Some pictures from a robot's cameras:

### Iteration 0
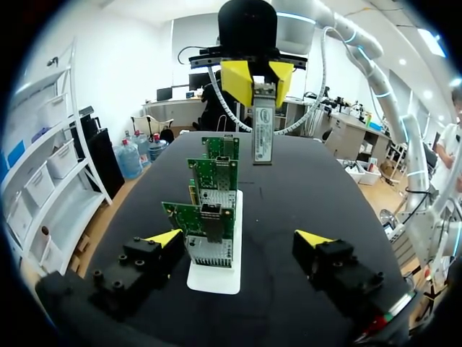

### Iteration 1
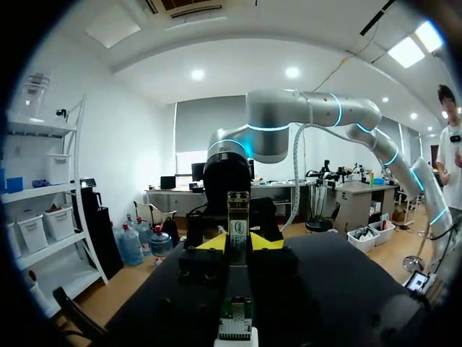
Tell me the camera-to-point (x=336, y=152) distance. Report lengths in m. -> 2.65 m
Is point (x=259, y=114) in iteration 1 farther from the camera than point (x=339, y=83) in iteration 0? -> no
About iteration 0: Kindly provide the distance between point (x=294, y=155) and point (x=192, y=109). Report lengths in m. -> 2.82 m
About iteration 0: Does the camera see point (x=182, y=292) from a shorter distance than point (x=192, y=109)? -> yes
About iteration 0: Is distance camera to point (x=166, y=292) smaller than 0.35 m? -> yes
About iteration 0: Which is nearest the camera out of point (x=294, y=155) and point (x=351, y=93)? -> point (x=294, y=155)
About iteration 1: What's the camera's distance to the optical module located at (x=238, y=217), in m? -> 0.10 m
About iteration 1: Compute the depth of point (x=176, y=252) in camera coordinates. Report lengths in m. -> 0.48 m
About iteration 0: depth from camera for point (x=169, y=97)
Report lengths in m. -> 2.27 m
